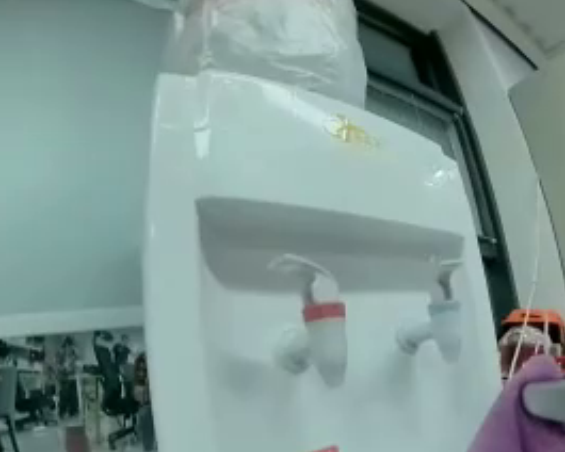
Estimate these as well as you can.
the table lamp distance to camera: can't see any table lamp
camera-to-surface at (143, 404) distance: 690 millimetres
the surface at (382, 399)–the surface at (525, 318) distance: 1221 millimetres
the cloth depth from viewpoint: 156 millimetres
